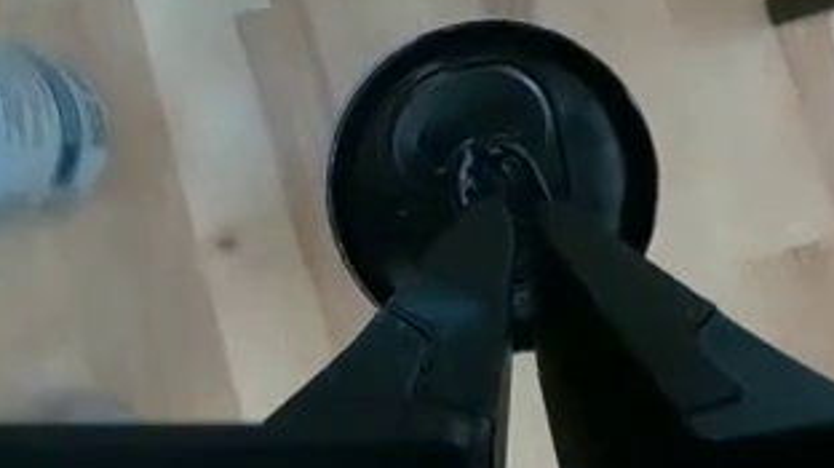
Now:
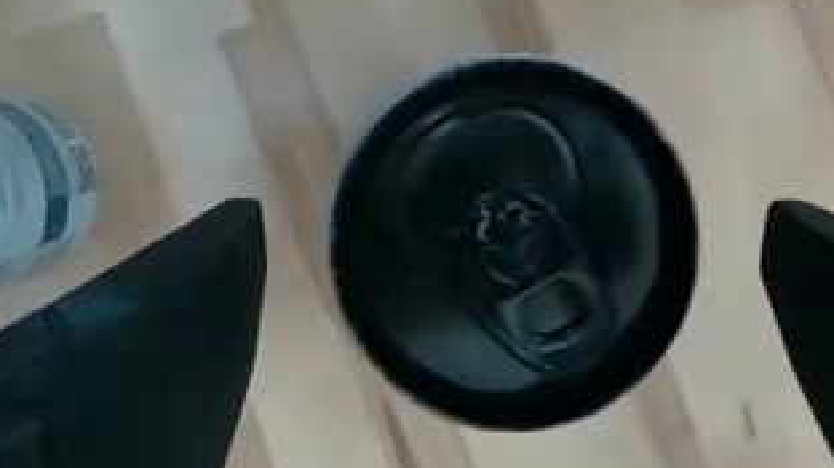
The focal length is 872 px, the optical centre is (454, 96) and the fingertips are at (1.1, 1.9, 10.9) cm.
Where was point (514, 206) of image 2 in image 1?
[495, 152]
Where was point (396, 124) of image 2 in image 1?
[391, 73]
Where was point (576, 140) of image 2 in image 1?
[557, 101]
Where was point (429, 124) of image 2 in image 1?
[421, 75]
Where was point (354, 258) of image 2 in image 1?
[346, 181]
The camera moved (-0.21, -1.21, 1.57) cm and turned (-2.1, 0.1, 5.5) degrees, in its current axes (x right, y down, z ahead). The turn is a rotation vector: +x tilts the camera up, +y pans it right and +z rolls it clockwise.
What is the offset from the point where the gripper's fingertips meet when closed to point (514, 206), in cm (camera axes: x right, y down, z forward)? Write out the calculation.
In image 1: (495, 152)
Lens distortion: small
With the camera's turn undone = (495, 152) rotated by (2.1, -0.1, -5.5) degrees = (497, 116)
Disparity in y = 116 - 206 = -90 px
Pixels from centre = 116 - 96 = 20 px
Depth = (focal length · move down - pixels from centre · move ahead) / disparity = (872 · (-1.21) - 20 · 1.57) / (-90) = (-1055.12 - 31.4) / (-90) = -1086.52 / (-90) = 12.1 cm
Right of the camera = (x - centre x) · depth / focal length = (514 - 454) · 12.1 / 872 = 0.8 cm
Down from the camera = (y - centre y) · depth / focal length = (206 - 96) · 12.1 / 872 = 1.5 cm
From the fingertips = (right, down, depth) - fingertips = (0.8, 1.5, 12.1) - (1.1, 1.9, 10.9) = (-0.3, -0.4, 1.2) cm
Between the fingers? maybe
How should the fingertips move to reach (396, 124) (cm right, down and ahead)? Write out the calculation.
In image 1: (391, 73)
Lens distortion: small
With the camera's turn undone = (391, 73) rotated by (2.1, -0.1, -5.5) degrees = (386, 47)
Disparity in y = 47 - 124 = -77 px
Pixels from centre = 47 - 96 = -49 px
Depth = (focal length · move down - pixels from centre · move ahead) / disparity = (872 · (-1.21) - (-49) · 1.57) / (-77) = (-1055.12 - (-76.93)) / (-77) = -978.19 / (-77) = 12.7 cm
Right of the camera = (x - centre x) · depth / focal length = (396 - 454) · 12.7 / 872 = -0.8 cm
Down from the camera = (y - centre y) · depth / focal length = (124 - 96) · 12.7 / 872 = 0.4 cm
From the fingertips = (right, down, depth) - fingertips = (-0.8, 0.4, 12.7) - (1.1, 1.9, 10.9) = (-1.9, -1.5, 1.8) cm
Between the fingers? no
